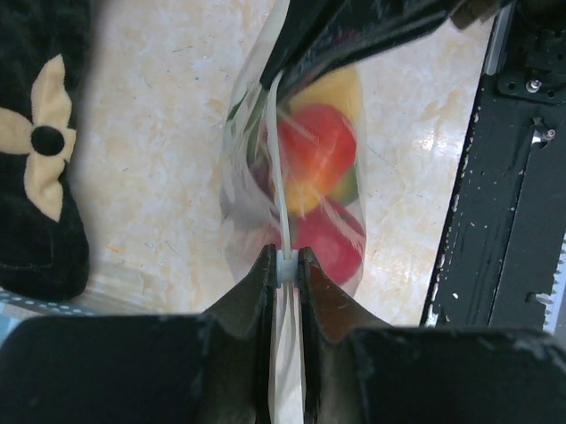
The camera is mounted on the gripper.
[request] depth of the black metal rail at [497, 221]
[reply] That's 36.1 centimeters.
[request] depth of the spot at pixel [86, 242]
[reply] That's 36.5 centimeters.
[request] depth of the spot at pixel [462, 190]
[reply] That's 36.7 centimeters.
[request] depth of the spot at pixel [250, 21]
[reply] That's 39.2 centimeters.
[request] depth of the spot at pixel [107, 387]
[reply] That's 3.0 centimeters.
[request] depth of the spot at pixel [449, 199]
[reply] That's 36.9 centimeters.
